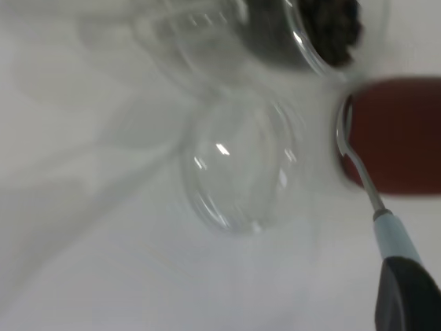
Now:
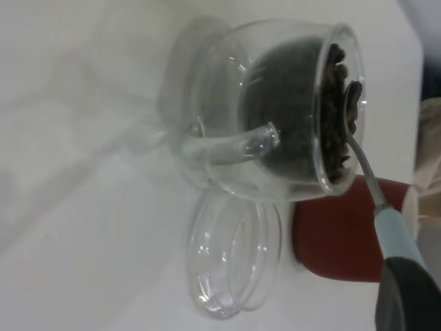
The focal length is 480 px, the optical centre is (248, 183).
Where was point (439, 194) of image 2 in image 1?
out of view
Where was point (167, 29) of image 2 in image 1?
out of view
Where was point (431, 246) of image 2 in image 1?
out of view
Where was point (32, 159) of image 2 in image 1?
out of view
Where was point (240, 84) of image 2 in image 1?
out of view
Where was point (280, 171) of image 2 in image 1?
[265, 51]
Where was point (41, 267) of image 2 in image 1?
out of view
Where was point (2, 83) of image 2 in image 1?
out of view
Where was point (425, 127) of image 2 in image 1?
out of view
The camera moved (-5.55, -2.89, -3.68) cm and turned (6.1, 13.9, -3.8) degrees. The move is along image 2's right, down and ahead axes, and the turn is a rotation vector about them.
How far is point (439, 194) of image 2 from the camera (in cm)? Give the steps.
In image 1: out of view, so can't triangulate
Estimated depth ≈ 111.9 cm
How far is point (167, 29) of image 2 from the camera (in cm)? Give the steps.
In image 1: out of view, so can't triangulate
Estimated depth ≈ 23.9 cm
